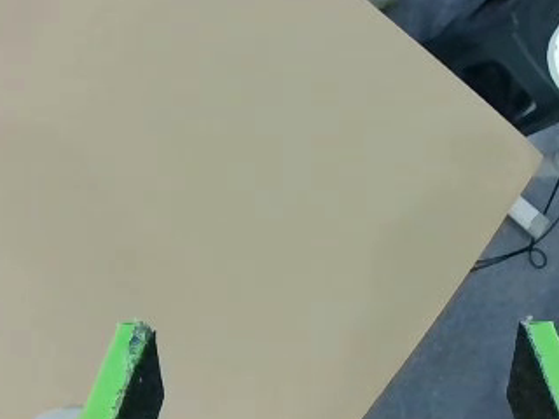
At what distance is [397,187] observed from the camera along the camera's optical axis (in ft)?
2.152

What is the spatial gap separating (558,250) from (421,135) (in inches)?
47.89

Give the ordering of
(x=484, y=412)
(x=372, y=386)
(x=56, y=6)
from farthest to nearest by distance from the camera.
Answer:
(x=484, y=412)
(x=372, y=386)
(x=56, y=6)

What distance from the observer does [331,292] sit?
2.127ft

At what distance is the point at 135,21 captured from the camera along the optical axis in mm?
616

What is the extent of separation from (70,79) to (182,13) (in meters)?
0.133

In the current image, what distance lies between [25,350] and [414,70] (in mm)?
506

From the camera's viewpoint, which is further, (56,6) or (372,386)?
(372,386)

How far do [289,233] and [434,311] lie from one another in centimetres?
18.0

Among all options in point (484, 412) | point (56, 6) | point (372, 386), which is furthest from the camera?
point (484, 412)

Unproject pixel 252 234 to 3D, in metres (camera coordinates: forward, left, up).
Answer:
(0.636, 0.027, -0.026)

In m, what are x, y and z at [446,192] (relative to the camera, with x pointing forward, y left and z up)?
(0.664, -0.179, 0.017)

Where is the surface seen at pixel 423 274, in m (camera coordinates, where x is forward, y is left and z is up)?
(0.662, -0.153, -0.071)

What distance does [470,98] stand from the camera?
2.196 feet

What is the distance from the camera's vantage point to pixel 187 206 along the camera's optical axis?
62.7 centimetres

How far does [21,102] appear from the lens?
1.974 ft

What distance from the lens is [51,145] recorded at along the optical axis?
1.992ft

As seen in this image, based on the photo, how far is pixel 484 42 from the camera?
1.245m

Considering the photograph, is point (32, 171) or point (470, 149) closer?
point (32, 171)

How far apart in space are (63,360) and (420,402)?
1245 mm

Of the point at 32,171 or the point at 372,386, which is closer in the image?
the point at 32,171

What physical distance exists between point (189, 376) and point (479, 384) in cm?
125.5

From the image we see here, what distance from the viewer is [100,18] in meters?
0.611
